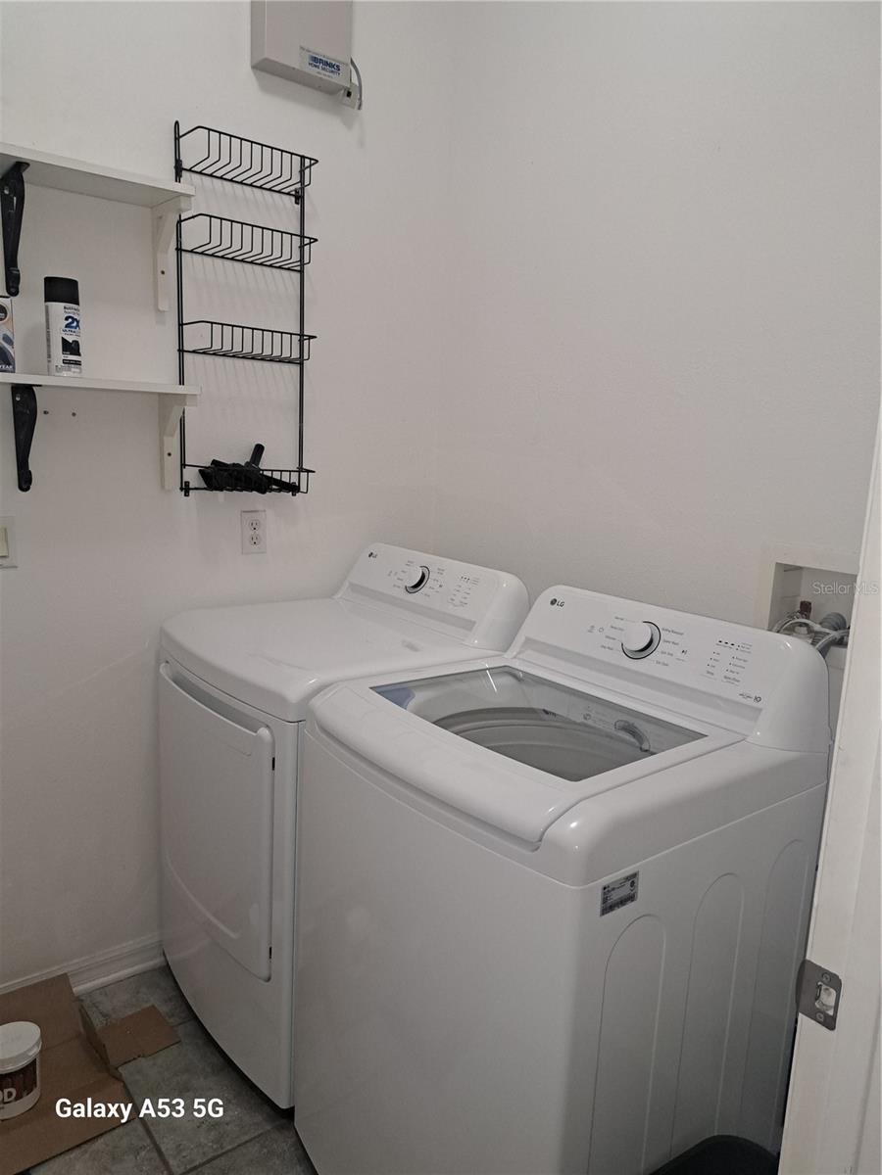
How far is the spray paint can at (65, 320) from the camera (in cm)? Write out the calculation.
Endpoints: (60, 277), (66, 375)
Physical size ≈ 21.0 cm
Size in pixels = √((66 − 60)² + (375 − 277)²) = 98 px
Focal length ≈ 820 px
Distance from the camera = focal length × physical size ÷ size in pixels = 820 × 21.0 ÷ 98 = 175.7 cm
